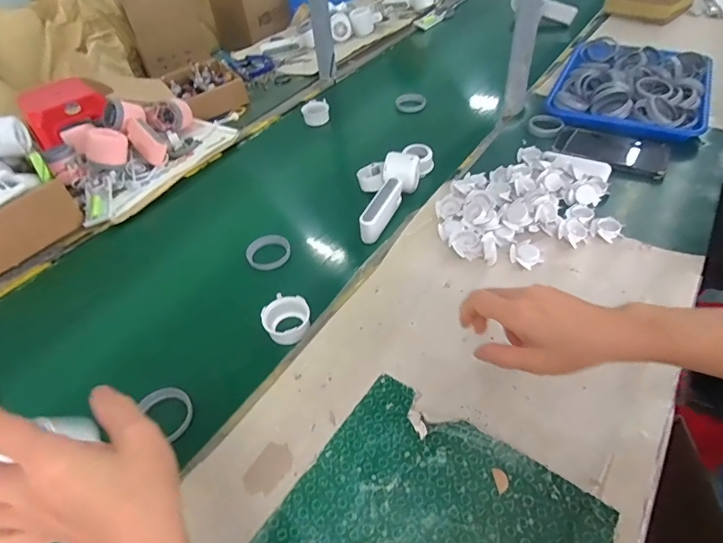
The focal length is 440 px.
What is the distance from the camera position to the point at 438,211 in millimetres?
612

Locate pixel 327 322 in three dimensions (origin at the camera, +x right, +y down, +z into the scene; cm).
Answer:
(-3.9, 5.9, 50.9)

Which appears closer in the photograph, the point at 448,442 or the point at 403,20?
the point at 448,442

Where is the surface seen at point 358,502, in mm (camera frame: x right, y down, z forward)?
(-2, 195, 371)

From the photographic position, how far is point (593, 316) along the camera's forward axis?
34.4 centimetres

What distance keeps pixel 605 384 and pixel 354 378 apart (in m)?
0.244

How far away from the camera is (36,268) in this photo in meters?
0.626

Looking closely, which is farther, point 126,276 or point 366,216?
point 126,276

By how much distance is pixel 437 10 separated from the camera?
4.020 ft

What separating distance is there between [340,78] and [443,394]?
31.77 inches

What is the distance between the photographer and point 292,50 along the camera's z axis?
109.9cm

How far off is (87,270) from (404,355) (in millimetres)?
517

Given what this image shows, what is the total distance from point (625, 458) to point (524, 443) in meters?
0.082

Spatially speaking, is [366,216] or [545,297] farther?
[366,216]

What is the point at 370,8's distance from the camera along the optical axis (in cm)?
112.4

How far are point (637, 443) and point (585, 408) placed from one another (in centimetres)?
4.8

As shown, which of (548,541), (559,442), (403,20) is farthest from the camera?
(403,20)

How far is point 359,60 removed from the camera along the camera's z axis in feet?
3.394

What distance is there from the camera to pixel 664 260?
0.529 meters

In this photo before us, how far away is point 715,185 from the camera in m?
0.632

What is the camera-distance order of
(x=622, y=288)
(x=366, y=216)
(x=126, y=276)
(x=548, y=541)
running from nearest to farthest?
(x=548, y=541) → (x=622, y=288) → (x=366, y=216) → (x=126, y=276)

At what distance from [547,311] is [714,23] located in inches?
43.96

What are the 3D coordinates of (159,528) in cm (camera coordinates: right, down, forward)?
(-10.8, 13.7, 23.6)
